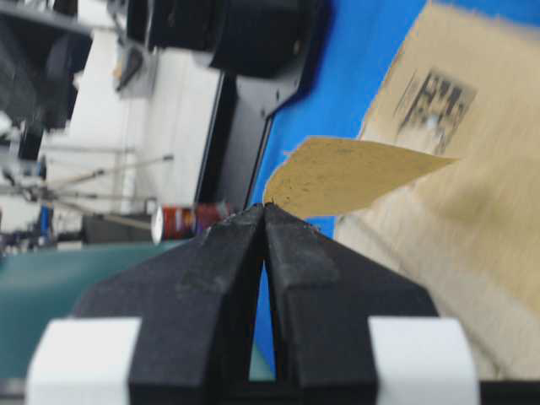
1. Estimate the camera's range to the point at [173, 66]. Reply in plain English.
The distance between the lens and the point at [173, 66] is 360 cm.
2. What distance is there between the point at [186, 108] and the point at [122, 226]? Reply in plain English.
The point at [186, 108] and the point at [122, 226] sit about 84 cm from each other.
3. How far apart are the point at [53, 215] and the point at [513, 245] in real space, point to point? Reply in plain English.
The vector from the point at [53, 215] to the point at [513, 245] has a length of 351 cm.
4. Roughly how much farther back than the point at [513, 245] is the point at [358, 23]? Reply in plain English.
How much farther the point at [358, 23] is than the point at [513, 245] from the camera: 27 cm.
